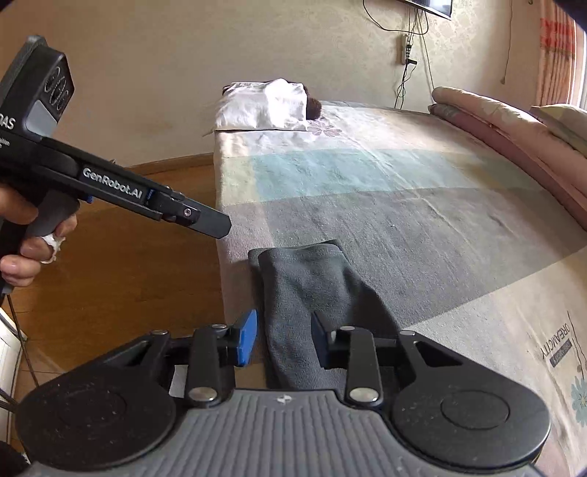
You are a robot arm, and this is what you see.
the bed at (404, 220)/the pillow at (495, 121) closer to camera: bed
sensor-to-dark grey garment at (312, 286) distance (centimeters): 26
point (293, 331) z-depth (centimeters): 23
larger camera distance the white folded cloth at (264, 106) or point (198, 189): point (198, 189)
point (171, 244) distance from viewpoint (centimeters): 109
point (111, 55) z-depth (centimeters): 95
